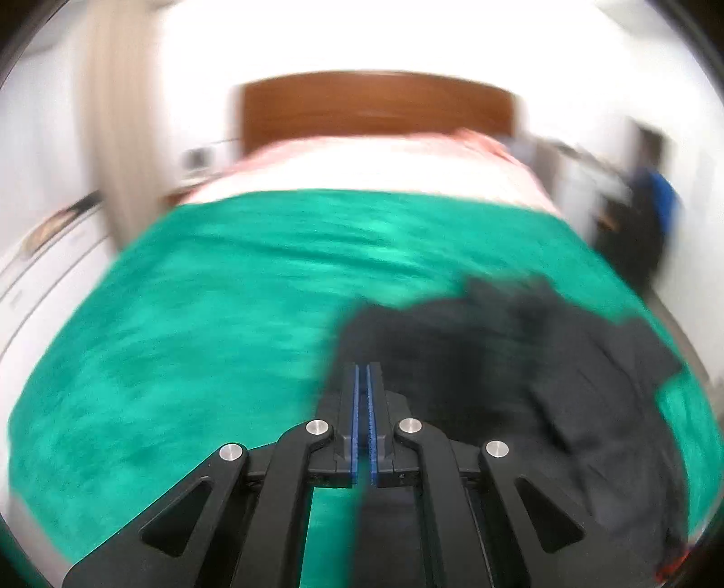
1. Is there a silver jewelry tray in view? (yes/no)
No
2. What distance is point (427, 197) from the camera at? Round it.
Around 92 cm
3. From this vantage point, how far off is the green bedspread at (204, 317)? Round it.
Around 45 cm
